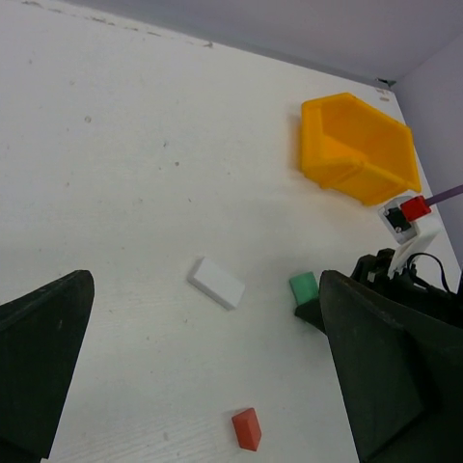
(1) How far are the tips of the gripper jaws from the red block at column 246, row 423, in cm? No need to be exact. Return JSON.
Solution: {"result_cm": 26}
